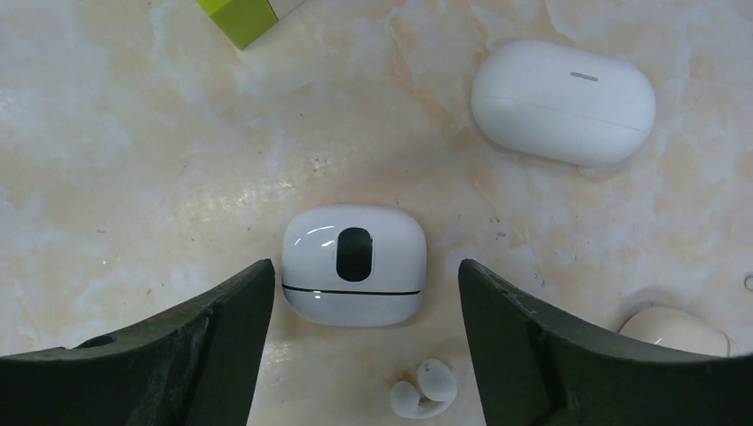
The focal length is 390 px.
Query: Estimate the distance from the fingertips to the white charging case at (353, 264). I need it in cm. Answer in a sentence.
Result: The white charging case at (353, 264) sits 1.6 centimeters from the gripper's fingertips.
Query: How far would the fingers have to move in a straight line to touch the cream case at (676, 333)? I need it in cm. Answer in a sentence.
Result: Measured from the fingertips, the cream case at (676, 333) is 12.1 centimeters away.
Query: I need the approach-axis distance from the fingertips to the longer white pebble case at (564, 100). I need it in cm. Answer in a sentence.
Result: The axial distance from the jaws to the longer white pebble case at (564, 100) is 3.5 centimeters.
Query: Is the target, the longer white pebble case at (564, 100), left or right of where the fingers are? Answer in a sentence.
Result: To bring the tool in line with the longer white pebble case at (564, 100), nudge it right.
